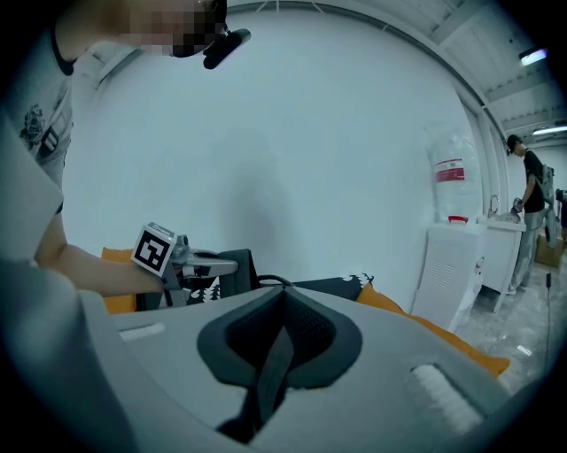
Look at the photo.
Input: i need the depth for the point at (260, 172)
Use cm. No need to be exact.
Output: about 49 centimeters
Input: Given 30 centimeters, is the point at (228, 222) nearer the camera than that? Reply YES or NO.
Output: NO
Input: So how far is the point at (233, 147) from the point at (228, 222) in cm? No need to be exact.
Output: about 31 centimeters
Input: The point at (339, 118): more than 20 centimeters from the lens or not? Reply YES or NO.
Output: YES
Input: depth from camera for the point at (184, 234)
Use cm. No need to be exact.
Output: about 51 centimeters
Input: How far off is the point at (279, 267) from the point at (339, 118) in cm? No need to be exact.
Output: about 69 centimeters
